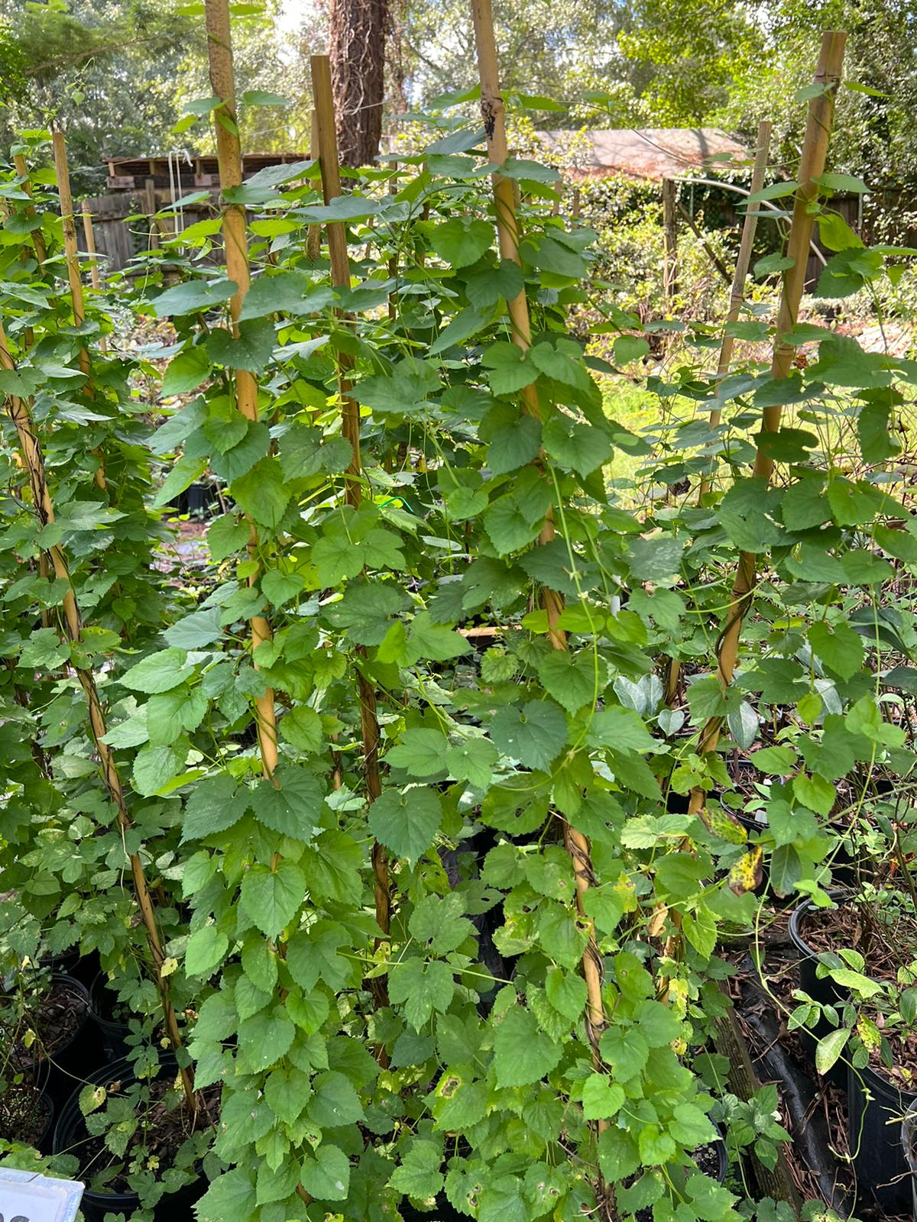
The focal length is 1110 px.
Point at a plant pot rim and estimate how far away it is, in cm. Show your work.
Pixel: (76, 1116)
Endpoints: (109, 1063), (115, 1213)
Span in the image = √((115 - 109)² + (1213 - 1063)²) = 150 px
Physical span ≈ 23.2 cm
Depth = focal length · physical span / span in the image = 1110 · 23.2 / 150 = 171.7 cm
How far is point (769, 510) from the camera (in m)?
1.22
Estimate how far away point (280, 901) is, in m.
1.20
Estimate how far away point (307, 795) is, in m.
1.21
